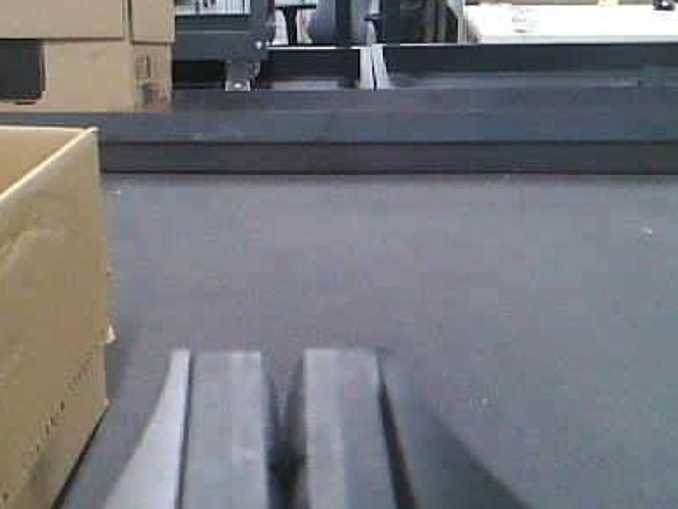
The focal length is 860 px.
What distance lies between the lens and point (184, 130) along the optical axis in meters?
1.00

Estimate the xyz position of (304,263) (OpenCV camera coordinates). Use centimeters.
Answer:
(-3.2, 0.8, 80.4)

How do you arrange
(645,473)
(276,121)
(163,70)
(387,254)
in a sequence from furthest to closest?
(163,70) > (276,121) > (387,254) > (645,473)

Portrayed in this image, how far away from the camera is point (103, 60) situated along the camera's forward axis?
1.01 metres

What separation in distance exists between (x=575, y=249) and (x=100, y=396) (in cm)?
46.9

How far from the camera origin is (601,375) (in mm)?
632

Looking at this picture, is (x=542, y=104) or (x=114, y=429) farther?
(x=542, y=104)

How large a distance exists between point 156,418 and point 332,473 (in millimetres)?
22

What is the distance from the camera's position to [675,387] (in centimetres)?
61.9

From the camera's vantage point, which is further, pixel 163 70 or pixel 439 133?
pixel 163 70

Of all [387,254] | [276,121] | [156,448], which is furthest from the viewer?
[276,121]

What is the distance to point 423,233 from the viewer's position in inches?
34.25

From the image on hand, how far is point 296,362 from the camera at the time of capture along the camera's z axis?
2.112 ft

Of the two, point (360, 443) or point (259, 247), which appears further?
point (259, 247)

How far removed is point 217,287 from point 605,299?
324 mm

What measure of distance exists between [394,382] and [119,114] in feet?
3.10

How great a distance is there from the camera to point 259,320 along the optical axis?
704 mm

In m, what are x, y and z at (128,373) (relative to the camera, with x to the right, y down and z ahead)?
(-0.154, 0.087, 0.633)

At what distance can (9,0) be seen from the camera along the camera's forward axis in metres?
0.98

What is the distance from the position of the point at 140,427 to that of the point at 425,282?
0.978ft

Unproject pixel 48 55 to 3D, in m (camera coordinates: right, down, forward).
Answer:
(-0.351, -0.240, 1.009)

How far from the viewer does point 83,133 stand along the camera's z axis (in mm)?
504
